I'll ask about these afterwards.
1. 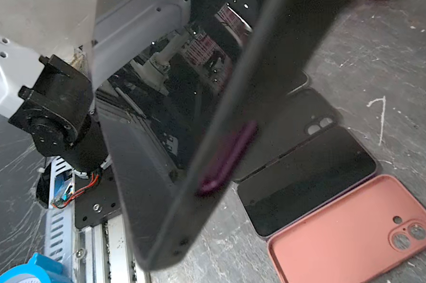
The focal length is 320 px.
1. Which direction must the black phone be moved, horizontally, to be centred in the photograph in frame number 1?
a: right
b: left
b: left
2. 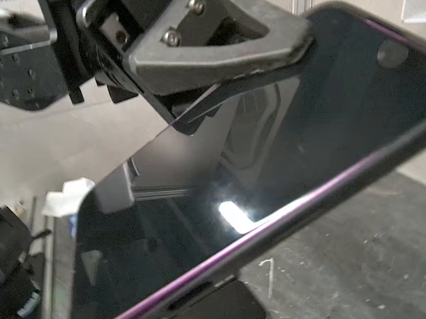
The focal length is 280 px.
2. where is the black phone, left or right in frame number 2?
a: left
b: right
b: right
